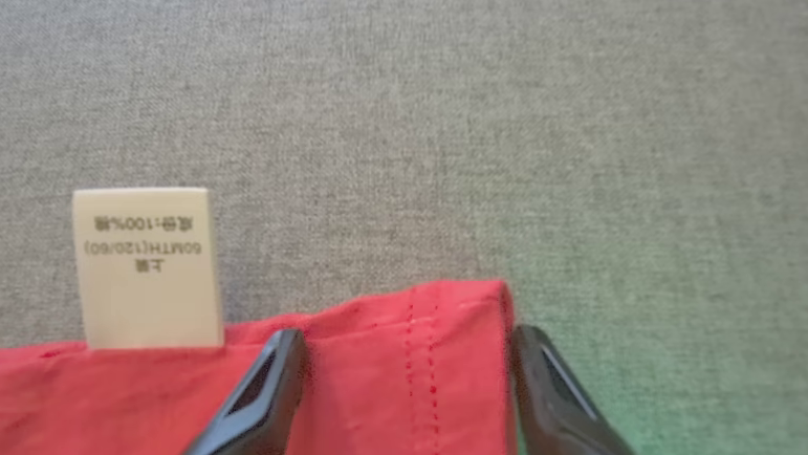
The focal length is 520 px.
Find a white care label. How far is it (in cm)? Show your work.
Location: (142, 225)
Opposite edges: (140, 188), (155, 346)
Size in pixels = sqrt((155 - 140)^2 + (346 - 188)^2) = 159 px
Real size ≈ 3.2 cm
Distance = focal length * real size / size in pixels = 520 * 3.2 / 159 = 10.5 cm
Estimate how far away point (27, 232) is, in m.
0.135
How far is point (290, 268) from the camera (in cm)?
12.5
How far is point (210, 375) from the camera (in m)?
0.105
